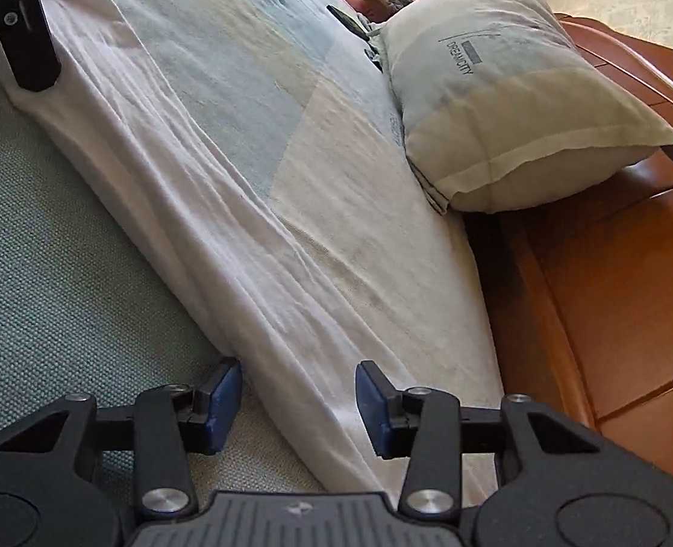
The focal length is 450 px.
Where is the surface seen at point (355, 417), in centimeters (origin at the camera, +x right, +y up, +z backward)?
(0.9, -6.3, -19.1)

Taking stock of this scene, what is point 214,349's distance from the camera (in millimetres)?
157

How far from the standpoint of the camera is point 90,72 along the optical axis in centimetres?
17.0

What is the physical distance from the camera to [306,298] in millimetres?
213

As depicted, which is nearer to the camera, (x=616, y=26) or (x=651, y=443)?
(x=651, y=443)

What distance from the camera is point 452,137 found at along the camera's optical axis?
0.53 meters

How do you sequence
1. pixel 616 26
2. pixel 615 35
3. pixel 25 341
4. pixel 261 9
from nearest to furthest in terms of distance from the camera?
pixel 25 341 → pixel 261 9 → pixel 615 35 → pixel 616 26

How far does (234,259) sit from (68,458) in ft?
0.44

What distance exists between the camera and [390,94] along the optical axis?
0.72m

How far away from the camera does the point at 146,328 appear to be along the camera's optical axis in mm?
138

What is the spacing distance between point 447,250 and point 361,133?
0.16m

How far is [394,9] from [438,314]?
1506mm

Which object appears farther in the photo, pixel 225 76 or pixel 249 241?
pixel 225 76

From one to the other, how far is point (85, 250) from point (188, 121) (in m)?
0.11

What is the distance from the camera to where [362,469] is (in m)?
0.16

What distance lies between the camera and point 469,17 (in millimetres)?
634

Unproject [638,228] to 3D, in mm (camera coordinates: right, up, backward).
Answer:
(378, 54, -467)

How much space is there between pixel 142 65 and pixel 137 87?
0.078 feet

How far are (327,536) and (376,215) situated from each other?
319 mm

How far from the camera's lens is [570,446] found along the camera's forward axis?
2.91 inches

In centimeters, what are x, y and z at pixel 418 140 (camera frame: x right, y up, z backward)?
(10.7, 17.0, -55.6)

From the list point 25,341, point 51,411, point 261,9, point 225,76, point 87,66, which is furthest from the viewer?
point 261,9
